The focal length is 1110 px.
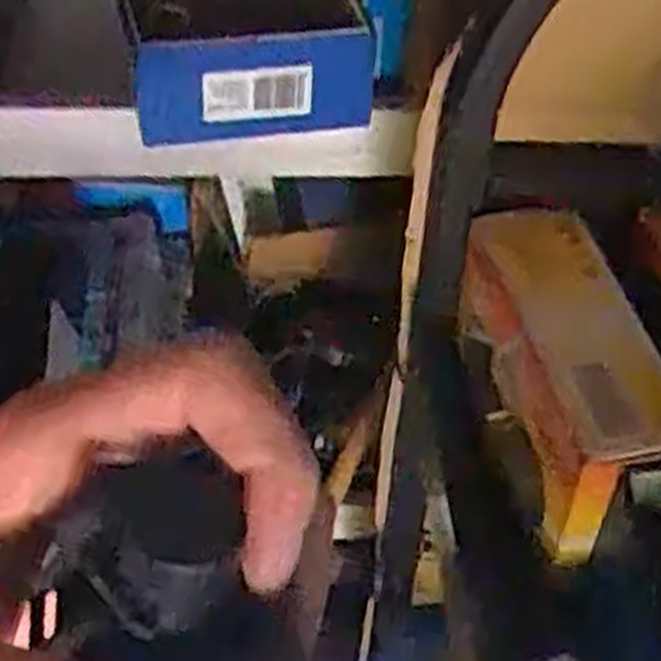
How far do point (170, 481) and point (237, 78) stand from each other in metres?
0.416

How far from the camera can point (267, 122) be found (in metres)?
0.640

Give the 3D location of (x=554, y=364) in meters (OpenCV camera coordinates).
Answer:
(0.087, 0.014, 0.431)

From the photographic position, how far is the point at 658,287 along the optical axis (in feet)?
1.584

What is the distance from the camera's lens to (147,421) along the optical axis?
0.231 meters

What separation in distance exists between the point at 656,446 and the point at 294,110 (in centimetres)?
31.6

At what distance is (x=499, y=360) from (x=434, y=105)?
0.117m

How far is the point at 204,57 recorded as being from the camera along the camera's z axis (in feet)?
1.965

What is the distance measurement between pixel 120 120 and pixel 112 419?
0.499m

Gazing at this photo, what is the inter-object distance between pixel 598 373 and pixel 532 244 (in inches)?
3.26

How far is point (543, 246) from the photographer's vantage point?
1.563 feet

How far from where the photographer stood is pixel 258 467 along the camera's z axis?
222 millimetres

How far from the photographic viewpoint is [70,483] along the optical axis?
23.7cm

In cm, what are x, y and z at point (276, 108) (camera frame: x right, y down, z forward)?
(-2.9, -12.3, 62.2)

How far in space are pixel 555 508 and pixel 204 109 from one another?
0.316m

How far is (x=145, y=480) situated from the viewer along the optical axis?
0.231m

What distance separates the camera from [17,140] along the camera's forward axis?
697mm

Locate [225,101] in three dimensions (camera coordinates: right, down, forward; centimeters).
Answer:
(-5.8, -12.6, 62.2)
